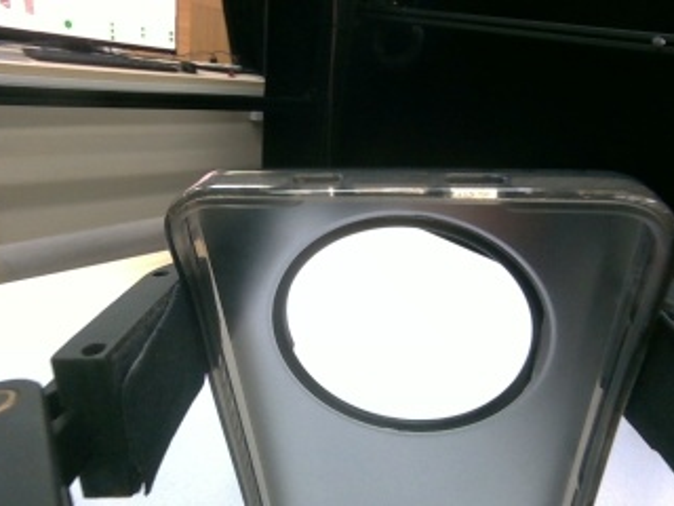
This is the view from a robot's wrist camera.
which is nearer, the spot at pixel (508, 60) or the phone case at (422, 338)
phone case at (422, 338)
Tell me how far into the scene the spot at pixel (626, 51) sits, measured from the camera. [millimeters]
1061
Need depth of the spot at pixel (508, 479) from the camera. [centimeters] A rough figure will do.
9
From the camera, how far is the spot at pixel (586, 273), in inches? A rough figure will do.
3
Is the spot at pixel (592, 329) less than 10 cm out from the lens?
yes
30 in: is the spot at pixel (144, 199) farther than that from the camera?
yes
